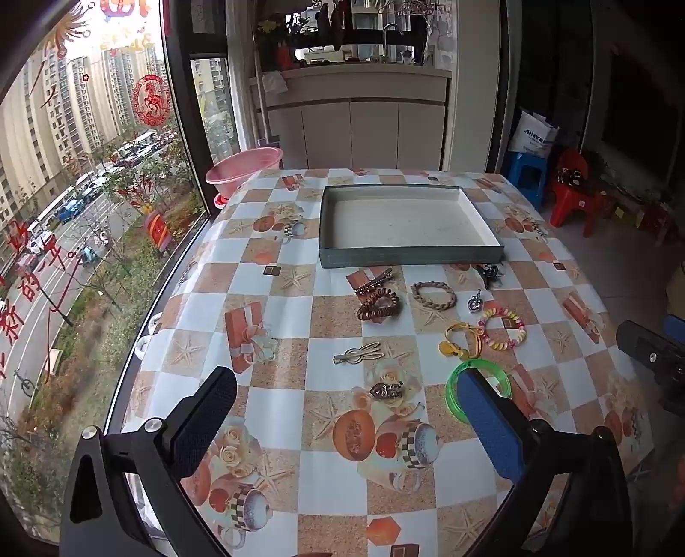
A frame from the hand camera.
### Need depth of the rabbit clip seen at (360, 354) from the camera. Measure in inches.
11.4 inches.

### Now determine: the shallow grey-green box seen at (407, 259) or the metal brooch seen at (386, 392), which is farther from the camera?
The shallow grey-green box.

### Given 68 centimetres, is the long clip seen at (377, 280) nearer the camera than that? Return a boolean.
True

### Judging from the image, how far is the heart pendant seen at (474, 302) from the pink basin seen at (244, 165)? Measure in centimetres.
134.2 centimetres.

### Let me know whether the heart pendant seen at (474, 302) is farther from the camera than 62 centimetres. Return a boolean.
False

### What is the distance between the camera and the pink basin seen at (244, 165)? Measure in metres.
1.225 metres.

